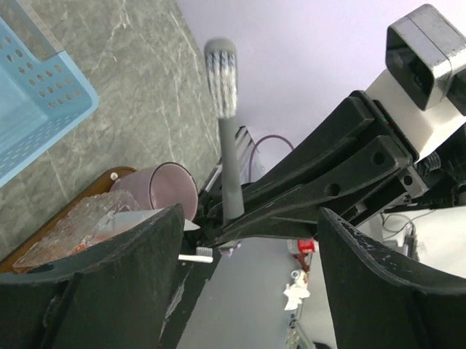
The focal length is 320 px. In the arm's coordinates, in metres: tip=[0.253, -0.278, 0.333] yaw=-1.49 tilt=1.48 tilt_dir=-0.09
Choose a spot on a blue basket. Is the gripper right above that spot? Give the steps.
Blue basket: at (26, 97)
Going straight down, the gripper lands: left of the picture
Error right in the picture: about -0.010 m (measured parallel to the ground, though from here the point appears right of the landing spot)
Error up in the picture: about 0.198 m
Picture right, in the arm's axes = (cos(yaw), sin(yaw)) = (cos(-1.49), sin(-1.49)) = (0.081, -0.997)
Picture up, in the arm's axes = (-sin(yaw), cos(yaw)) = (0.997, 0.081)
Move = error right * picture right + error up * picture up = -0.010 * (0.081, -0.997) + 0.198 * (0.997, 0.081) = (0.197, 0.026) m
Target = tip + move = (0.253, -0.278) + (0.197, 0.026) = (0.450, -0.252) m
Length of the move = sqrt(0.197^2 + 0.026^2) = 0.199 m
Lined up (within 0.02 m)? 0.199 >= 0.02, so no
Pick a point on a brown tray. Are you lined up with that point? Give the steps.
Brown tray: at (101, 185)
Going straight down, the gripper lands: left of the picture
Error right in the picture: about 0.100 m
Error up in the picture: about 0.126 m
Picture right, in the arm's axes = (cos(yaw), sin(yaw)) = (cos(-1.49), sin(-1.49)) = (0.081, -0.997)
Picture up, in the arm's axes = (-sin(yaw), cos(yaw)) = (0.997, 0.081)
Move = error right * picture right + error up * picture up = 0.100 * (0.081, -0.997) + 0.126 * (0.997, 0.081) = (0.134, -0.089) m
Target = tip + move = (0.253, -0.278) + (0.134, -0.089) = (0.387, -0.367) m
Length of the move = sqrt(0.134^2 + (-0.089)^2) = 0.161 m
Lined up (within 0.02 m)? 0.161 >= 0.02, so no
